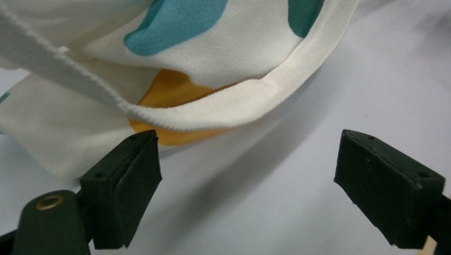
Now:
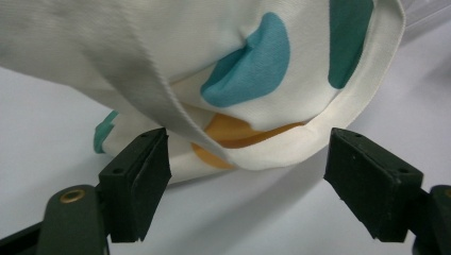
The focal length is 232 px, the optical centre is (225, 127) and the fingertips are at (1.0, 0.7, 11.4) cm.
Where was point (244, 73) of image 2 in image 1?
[171, 2]
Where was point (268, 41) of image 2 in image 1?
out of view
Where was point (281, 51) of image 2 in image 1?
out of view
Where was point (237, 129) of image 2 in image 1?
[177, 87]
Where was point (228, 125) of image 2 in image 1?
[167, 85]
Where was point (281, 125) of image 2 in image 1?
[233, 81]
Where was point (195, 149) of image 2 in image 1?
[133, 124]
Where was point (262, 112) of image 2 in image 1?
[202, 57]
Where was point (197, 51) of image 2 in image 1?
out of view
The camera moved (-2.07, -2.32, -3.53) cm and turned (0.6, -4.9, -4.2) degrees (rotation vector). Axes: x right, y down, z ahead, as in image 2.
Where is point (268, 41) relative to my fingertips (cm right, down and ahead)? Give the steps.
Match in image 1: out of view, so can't triangulate
Depth by eye ~ 12.7 cm
Right of the camera = (x - centre x) * depth / focal length = (268 - 225) * 12.7 / 232 = 2.4 cm
Down from the camera = (y - centre y) * depth / focal length = (41 - 127) * 12.7 / 232 = -4.7 cm
Offset = (right, down, depth) - fingertips = (2.4, -4.7, 12.7) - (1.0, 0.7, 11.4) = (1.4, -5.4, 1.3) cm
Between the fingers? no
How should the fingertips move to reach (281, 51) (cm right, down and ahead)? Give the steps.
Match in image 1: out of view, so can't triangulate
Depth by eye ~ 13.4 cm
Right of the camera = (x - centre x) * depth / focal length = (281 - 225) * 13.4 / 232 = 3.2 cm
Down from the camera = (y - centre y) * depth / focal length = (51 - 127) * 13.4 / 232 = -4.4 cm
Offset = (right, down, depth) - fingertips = (3.2, -4.4, 13.4) - (1.0, 0.7, 11.4) = (2.2, -5.1, 2.0) cm
Between the fingers? no
